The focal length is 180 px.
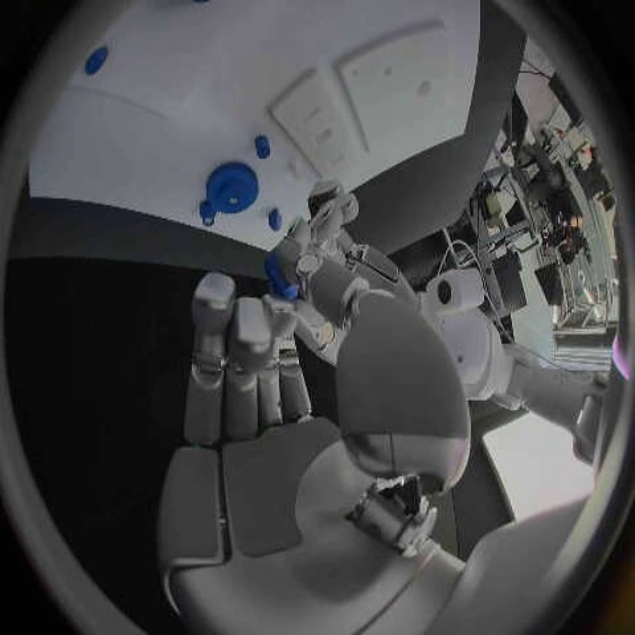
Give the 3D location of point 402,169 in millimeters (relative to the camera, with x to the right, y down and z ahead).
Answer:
(147, -189, 229)

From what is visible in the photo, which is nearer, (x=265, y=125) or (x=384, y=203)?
(x=265, y=125)

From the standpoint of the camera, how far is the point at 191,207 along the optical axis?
0.17 m

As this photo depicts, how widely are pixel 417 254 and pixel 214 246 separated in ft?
4.54

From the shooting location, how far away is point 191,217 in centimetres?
18.7

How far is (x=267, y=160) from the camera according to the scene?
164 mm

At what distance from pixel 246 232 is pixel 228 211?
0.276ft

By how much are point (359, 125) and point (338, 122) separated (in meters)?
0.03

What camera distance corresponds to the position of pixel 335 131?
0.15 m

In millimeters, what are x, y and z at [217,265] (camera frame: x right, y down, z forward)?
(-190, -82, 325)

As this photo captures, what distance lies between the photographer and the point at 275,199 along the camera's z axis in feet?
0.73

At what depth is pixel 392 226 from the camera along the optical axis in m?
0.42

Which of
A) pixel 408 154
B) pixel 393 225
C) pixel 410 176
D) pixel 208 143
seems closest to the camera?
pixel 208 143

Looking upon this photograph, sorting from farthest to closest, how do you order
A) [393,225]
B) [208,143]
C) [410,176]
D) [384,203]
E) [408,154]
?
[393,225] > [384,203] > [410,176] > [408,154] > [208,143]

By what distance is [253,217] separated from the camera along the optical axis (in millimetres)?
241

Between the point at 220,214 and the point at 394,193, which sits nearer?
the point at 220,214

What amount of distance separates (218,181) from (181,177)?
4.2cm

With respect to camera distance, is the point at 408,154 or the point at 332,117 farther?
the point at 408,154

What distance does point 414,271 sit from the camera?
1.30 m

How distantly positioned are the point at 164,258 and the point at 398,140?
0.38 meters

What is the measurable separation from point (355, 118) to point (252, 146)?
0.11 meters

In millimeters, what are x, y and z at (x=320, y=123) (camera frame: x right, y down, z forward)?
(9, -150, 135)

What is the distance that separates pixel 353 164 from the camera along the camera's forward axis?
0.659 feet
